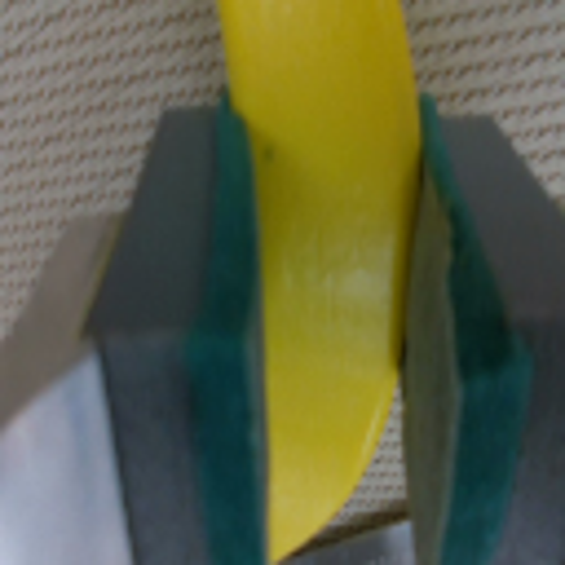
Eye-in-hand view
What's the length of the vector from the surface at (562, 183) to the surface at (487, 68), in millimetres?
19 mm
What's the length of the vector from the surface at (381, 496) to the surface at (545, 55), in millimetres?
65 mm
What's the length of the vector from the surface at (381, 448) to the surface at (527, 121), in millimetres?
49 mm
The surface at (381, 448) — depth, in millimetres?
100 mm
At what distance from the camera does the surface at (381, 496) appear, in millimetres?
106 mm
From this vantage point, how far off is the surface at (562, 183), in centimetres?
7.9 cm
